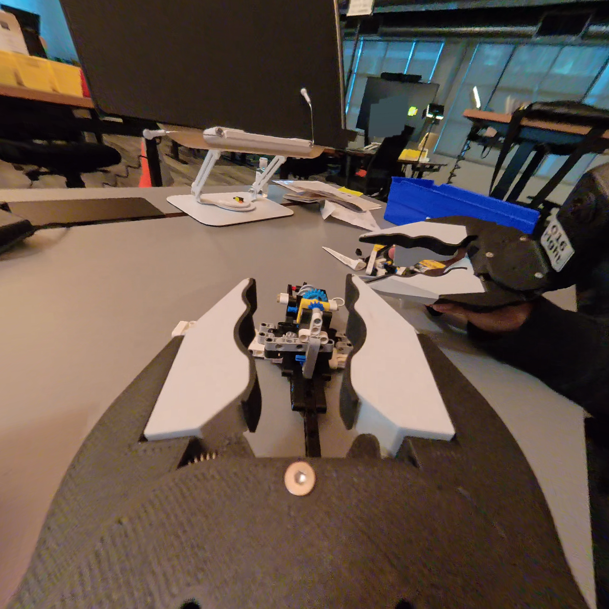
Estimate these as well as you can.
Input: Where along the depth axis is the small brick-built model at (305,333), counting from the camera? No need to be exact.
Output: 8 in
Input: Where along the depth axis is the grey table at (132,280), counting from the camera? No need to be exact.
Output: 11 in
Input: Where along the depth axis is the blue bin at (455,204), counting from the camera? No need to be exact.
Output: 21 in
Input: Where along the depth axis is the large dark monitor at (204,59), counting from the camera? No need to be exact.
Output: 13 in
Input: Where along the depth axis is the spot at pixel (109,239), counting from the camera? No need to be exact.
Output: 14 in
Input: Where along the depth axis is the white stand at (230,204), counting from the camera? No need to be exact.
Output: 20 in
